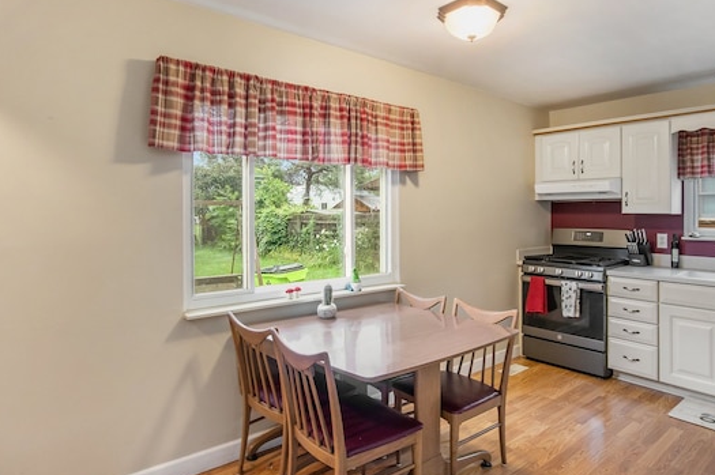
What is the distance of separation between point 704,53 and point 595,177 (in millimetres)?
1293

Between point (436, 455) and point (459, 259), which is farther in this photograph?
point (459, 259)

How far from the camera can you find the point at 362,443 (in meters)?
1.92

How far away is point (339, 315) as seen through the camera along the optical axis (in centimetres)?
291

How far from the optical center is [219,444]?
2.63m

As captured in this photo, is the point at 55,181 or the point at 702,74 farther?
the point at 702,74

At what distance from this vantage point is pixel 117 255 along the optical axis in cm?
230

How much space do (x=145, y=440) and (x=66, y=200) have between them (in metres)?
1.24

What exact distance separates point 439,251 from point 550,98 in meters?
1.96

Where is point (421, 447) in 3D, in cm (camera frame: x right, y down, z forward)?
(30, 96, 213)

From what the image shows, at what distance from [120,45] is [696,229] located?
4.38 m

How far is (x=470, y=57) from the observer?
3.19 m

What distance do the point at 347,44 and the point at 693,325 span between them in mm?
3180

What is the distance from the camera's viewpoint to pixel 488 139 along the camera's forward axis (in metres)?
4.07

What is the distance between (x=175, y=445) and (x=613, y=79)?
4.03 meters

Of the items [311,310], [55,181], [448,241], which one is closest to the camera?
[55,181]

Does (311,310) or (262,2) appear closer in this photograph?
(262,2)

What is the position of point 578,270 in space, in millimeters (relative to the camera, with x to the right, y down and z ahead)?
(1885, 278, 3808)

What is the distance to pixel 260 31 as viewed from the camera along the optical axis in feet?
8.78

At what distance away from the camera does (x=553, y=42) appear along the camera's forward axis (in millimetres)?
2861

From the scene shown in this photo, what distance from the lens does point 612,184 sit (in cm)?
388

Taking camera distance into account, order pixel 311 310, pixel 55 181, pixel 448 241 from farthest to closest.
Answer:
1. pixel 448 241
2. pixel 311 310
3. pixel 55 181

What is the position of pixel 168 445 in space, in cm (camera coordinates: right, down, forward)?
(-97, 107, 247)
